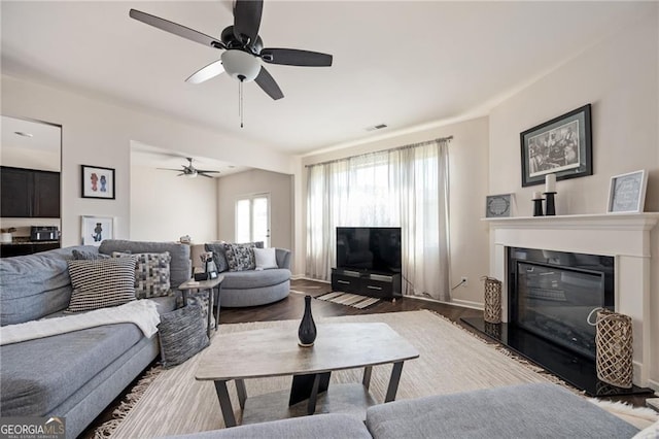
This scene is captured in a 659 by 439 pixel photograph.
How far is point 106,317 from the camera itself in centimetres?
186

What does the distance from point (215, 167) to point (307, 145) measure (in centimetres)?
270

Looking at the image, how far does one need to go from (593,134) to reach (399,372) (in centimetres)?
261

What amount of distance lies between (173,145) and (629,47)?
5000 mm

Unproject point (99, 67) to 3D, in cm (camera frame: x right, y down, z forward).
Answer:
(-221, -146, 260)

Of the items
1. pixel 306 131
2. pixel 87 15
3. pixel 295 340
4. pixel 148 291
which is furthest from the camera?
pixel 306 131

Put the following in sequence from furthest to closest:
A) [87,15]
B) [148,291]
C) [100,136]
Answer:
[100,136]
[148,291]
[87,15]

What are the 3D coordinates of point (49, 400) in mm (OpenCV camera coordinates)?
(-1241, 802, 1200)

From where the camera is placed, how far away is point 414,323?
317 centimetres

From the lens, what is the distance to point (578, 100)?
2.47 meters

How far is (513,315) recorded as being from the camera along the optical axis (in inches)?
120

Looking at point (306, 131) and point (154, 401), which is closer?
point (154, 401)

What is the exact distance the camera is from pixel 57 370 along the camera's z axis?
49.9 inches

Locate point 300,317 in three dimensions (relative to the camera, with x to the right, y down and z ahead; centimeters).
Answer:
(-37, 124, 341)

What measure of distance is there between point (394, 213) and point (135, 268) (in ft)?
11.9

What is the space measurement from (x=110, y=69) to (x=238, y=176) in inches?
187

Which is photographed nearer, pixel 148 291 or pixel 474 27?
pixel 474 27

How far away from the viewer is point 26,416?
1.16 m

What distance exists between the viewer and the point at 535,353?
2355 mm

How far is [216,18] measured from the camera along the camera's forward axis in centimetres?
201

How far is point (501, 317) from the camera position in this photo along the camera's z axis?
3.11 metres

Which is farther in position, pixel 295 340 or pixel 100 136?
pixel 100 136

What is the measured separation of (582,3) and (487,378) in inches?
108
